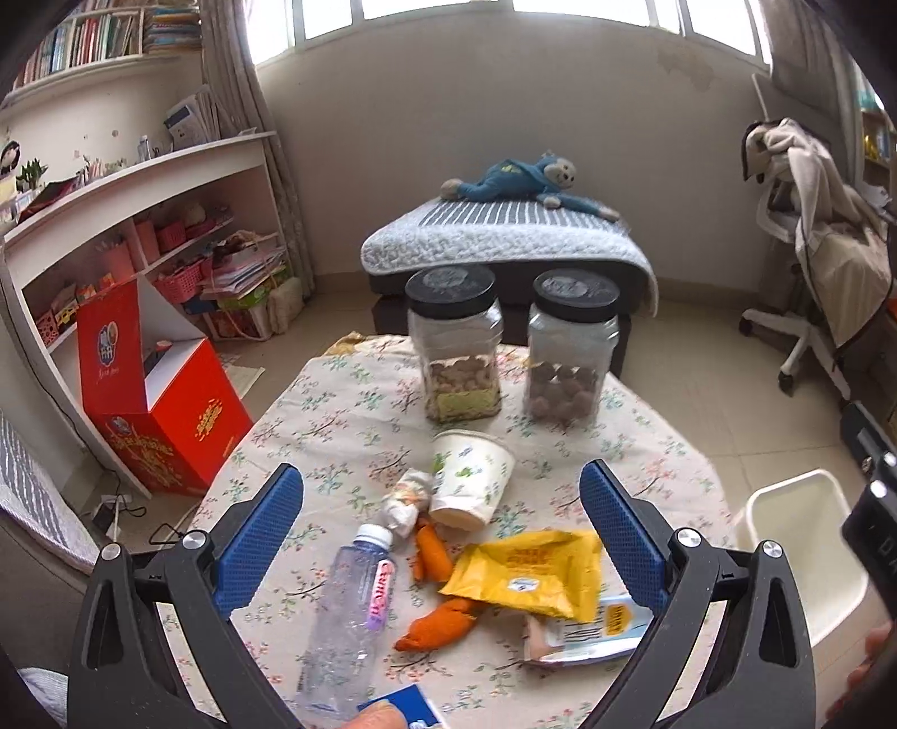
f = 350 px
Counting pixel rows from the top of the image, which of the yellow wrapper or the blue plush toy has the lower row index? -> the blue plush toy
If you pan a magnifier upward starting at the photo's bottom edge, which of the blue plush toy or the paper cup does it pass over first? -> the paper cup
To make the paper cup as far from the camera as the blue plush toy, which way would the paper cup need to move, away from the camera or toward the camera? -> away from the camera
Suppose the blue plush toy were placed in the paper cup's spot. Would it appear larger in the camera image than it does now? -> yes
